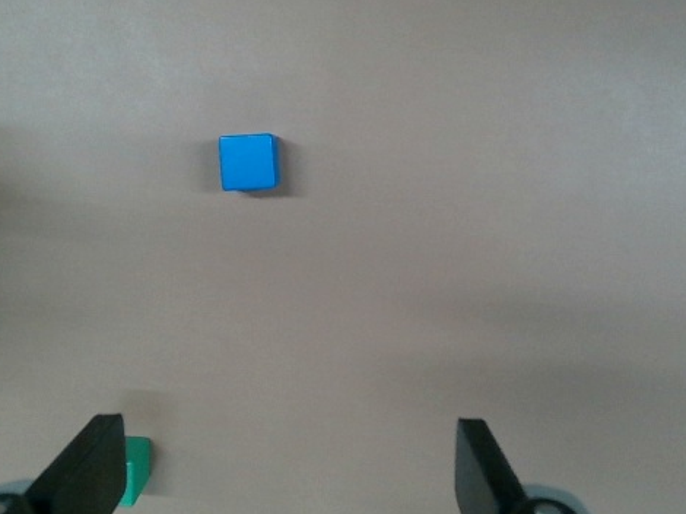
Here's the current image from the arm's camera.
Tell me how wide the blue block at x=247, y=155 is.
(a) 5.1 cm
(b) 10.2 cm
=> (a) 5.1 cm
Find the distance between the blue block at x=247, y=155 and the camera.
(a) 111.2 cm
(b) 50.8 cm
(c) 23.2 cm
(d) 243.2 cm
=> (b) 50.8 cm
